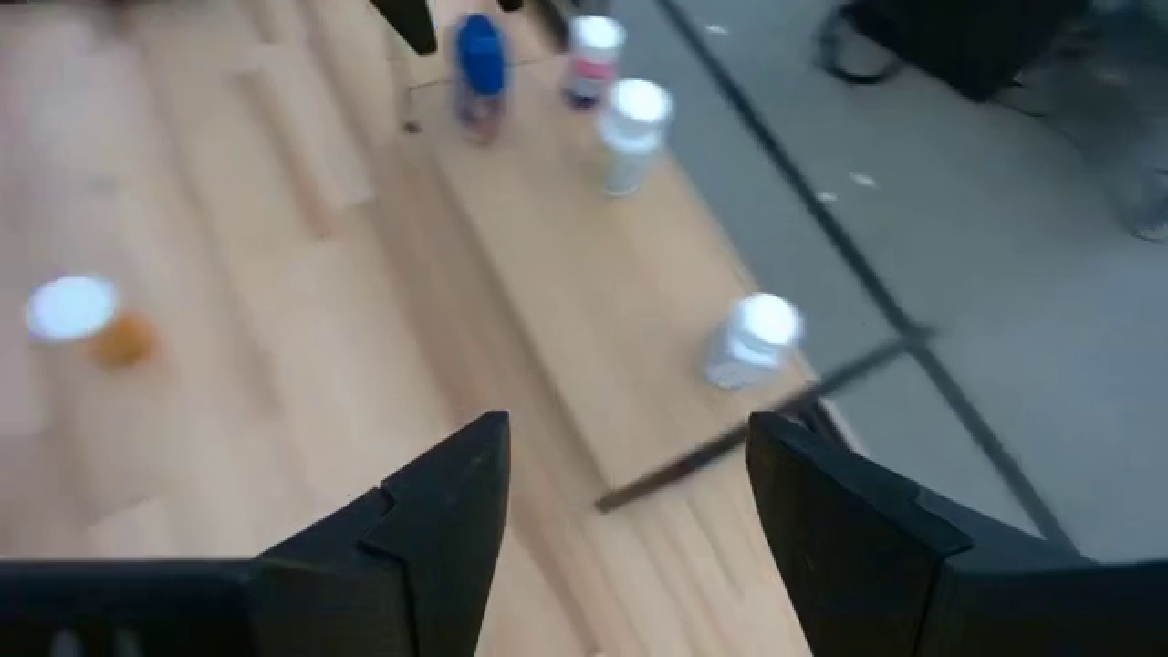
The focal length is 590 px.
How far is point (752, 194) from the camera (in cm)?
175.1
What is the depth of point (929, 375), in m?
1.607
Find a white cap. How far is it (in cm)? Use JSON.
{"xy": [70, 311], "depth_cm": 38.1}
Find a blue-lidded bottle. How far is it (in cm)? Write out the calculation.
Pixel: (480, 55)
Endpoints: (455, 78), (504, 78)
Span in pixels = 504 − 455 = 49 px
True span ≈ 4.0 cm
Distance = focal length × true span ÷ span in pixels = 590 × 4.0 ÷ 49 = 48.2 cm
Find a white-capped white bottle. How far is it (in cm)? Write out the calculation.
Pixel: (756, 338)
Endpoints: (723, 324), (781, 365)
Span in pixels = √((781 − 723)² + (365 − 324)²) = 71 px
True span ≈ 5.0 cm
Distance = focal length × true span ÷ span in pixels = 590 × 5.0 ÷ 71 = 41.5 cm
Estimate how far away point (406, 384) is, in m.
0.473
